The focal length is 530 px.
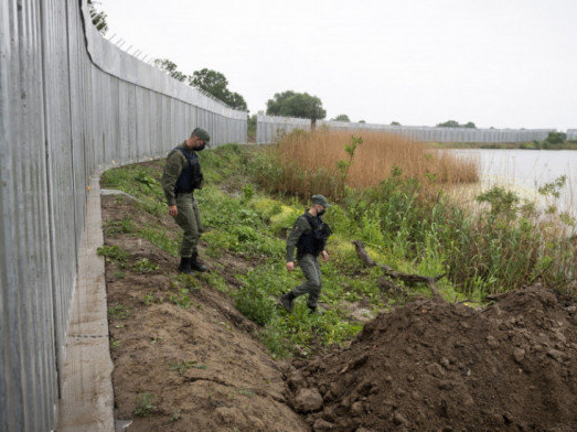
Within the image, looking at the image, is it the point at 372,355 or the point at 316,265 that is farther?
the point at 316,265

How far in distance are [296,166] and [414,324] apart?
11.1 metres

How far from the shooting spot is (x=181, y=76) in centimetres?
5120

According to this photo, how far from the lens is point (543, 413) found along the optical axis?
363cm

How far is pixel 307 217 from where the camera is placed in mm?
5673

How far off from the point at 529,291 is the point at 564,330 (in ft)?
1.91

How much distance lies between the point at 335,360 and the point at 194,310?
1295 mm

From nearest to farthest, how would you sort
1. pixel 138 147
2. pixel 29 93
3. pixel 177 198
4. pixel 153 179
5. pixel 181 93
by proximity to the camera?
pixel 29 93
pixel 177 198
pixel 153 179
pixel 138 147
pixel 181 93

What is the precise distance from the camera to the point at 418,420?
348cm

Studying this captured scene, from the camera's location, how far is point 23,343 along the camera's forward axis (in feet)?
6.02

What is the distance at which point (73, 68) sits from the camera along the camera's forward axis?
17.1ft

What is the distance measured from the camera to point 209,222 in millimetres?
9340

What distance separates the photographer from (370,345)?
4.39 m

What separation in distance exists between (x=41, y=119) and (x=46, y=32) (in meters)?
0.58

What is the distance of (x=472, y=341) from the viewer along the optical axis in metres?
4.15

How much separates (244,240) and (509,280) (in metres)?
4.19

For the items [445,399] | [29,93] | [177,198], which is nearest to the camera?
[29,93]

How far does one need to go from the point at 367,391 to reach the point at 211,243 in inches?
181

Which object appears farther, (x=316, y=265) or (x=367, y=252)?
(x=367, y=252)

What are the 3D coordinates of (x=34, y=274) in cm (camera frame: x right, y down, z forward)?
(-98, 23, 212)

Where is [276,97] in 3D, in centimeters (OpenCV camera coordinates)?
(-174, -1745, 7865)

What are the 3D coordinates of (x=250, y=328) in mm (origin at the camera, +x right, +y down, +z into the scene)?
(-360, 1094, 5184)
